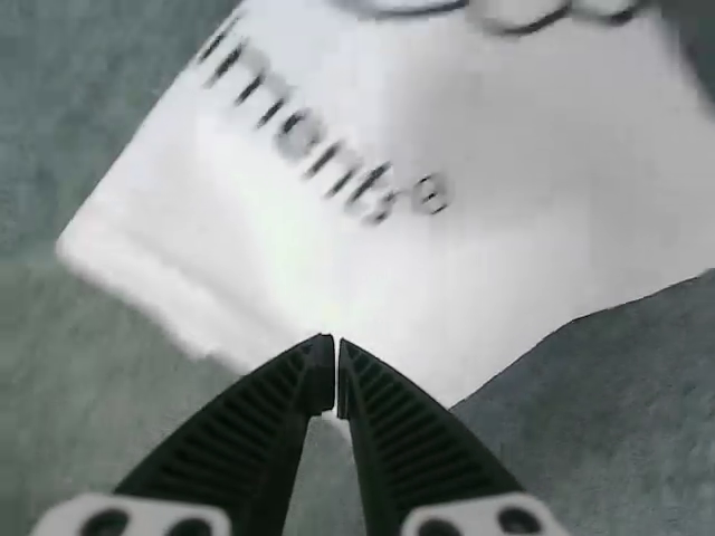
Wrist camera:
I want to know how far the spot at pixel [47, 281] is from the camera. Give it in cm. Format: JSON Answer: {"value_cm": 19.9}
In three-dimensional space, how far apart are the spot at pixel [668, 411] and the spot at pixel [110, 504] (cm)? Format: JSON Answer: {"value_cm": 22.3}
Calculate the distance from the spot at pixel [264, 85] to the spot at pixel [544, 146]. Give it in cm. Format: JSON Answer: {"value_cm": 9.9}
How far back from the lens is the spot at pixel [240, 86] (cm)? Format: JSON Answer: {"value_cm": 17.1}
